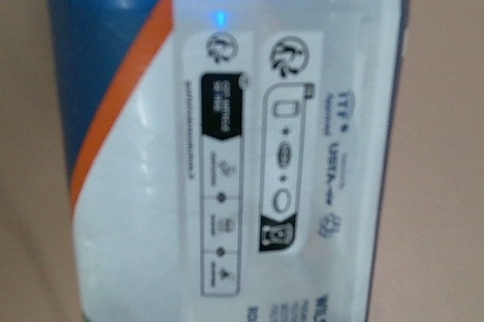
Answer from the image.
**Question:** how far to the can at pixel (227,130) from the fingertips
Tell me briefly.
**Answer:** The separation between the fingertips and the can at pixel (227,130) measures 105 mm.

